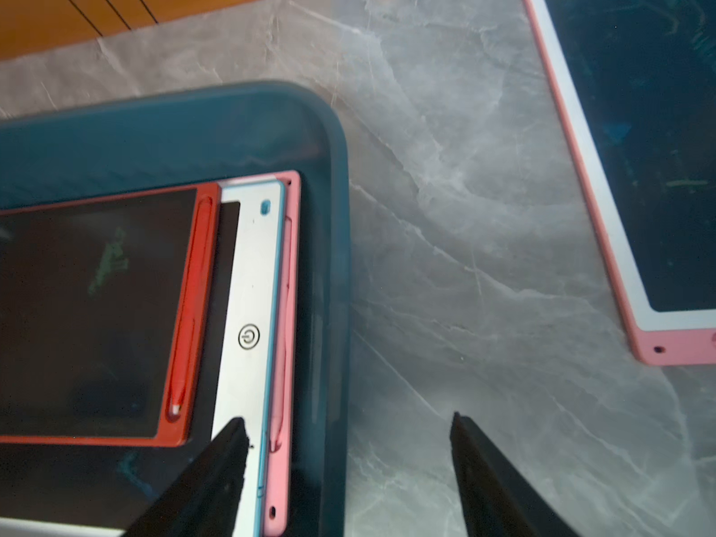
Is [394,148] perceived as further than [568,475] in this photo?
Yes

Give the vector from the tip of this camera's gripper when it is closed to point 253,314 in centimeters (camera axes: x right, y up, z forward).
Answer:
(-5.7, 2.5, 7.2)

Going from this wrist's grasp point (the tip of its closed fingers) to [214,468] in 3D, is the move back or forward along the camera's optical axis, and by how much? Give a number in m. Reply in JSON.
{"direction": "back", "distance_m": 0.022}

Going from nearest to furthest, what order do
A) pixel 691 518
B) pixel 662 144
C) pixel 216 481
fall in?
1. pixel 216 481
2. pixel 691 518
3. pixel 662 144

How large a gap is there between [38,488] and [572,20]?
0.438m

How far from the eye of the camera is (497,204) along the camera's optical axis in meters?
0.195

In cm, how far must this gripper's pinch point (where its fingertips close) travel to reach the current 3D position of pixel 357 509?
9.3

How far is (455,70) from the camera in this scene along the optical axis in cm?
23.1

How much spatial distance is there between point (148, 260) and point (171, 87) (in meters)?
0.181

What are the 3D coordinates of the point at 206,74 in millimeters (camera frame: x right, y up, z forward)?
(-141, 168, 273)

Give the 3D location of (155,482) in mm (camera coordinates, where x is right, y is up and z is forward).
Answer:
(-102, -100, 150)

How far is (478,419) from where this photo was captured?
16.2cm

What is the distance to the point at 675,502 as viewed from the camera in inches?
5.61

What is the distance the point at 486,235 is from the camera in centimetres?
19.0

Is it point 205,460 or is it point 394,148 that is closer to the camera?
point 205,460

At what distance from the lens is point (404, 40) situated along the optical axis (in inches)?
9.78

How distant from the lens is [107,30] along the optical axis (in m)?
0.337

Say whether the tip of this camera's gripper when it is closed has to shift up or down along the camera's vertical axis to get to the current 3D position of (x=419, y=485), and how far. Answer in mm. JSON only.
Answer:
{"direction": "down", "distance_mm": 55}

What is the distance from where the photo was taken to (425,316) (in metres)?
0.181

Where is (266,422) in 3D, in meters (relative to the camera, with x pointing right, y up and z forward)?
(-0.046, -0.072, 0.151)

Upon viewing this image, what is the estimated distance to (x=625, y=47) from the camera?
0.690 feet

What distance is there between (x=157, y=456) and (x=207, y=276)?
90 millimetres

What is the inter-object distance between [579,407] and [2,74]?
0.610 meters

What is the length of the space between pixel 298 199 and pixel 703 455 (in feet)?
0.784

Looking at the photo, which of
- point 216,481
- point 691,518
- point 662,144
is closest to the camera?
point 216,481

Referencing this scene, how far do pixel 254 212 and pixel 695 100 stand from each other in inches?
11.18
